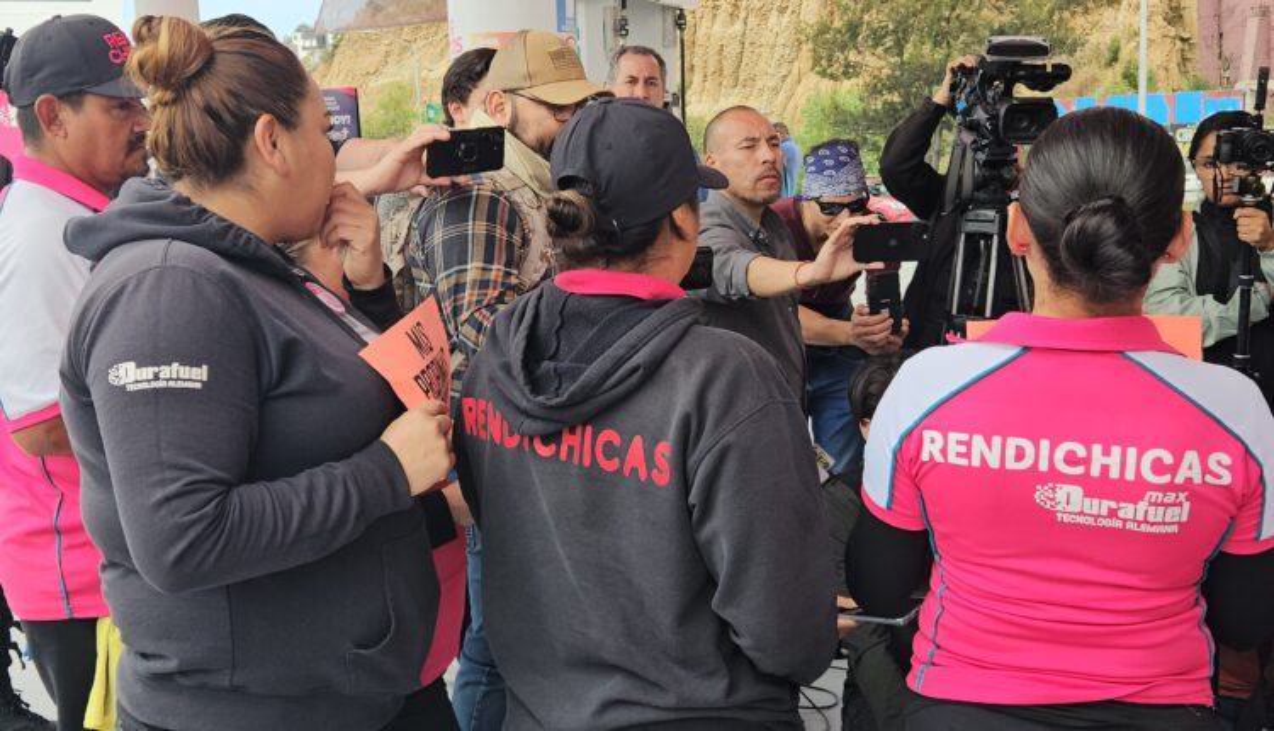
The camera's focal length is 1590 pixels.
The photo places the smartphone at pixel (885,621) at a depth of 226 cm.
As far as I can tell, the surface at (1164,232) is 203 cm from the camera.
The distance from the camera to the black baseball cap at pixel (631,160) is 208 cm.
As far as I can tell, the surface at (969,267) is 332 cm from the camera.
